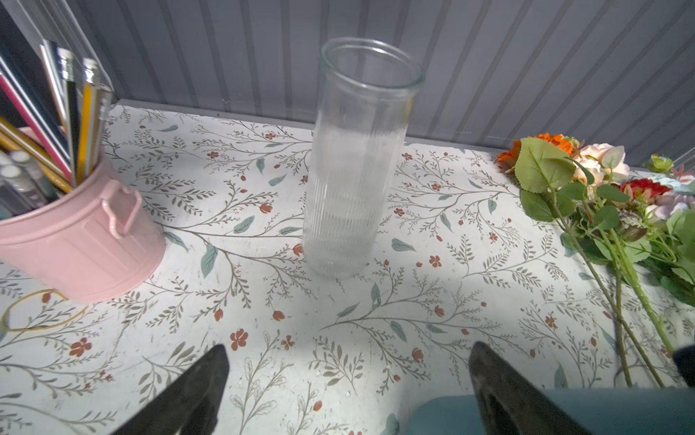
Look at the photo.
Query: What left-right shift would put the TCP in line with the pencil bucket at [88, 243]? Answer in a sentence.
Result: The off-center distance of the pencil bucket from the gripper centerline is 0.197 m left.
Query: Determine how far the end effector tips are from the floral-print table covering. Answer in a sentence.
Result: Measured at the fingertips, my distance to the floral-print table covering is 0.158 m.
Query: How much does the wrist need to advance for the fingertips to be even with the pencil bucket? Answer in a sentence.
Result: Measured along the approach axis, the fingertips are short of the pencil bucket by 0.099 m.
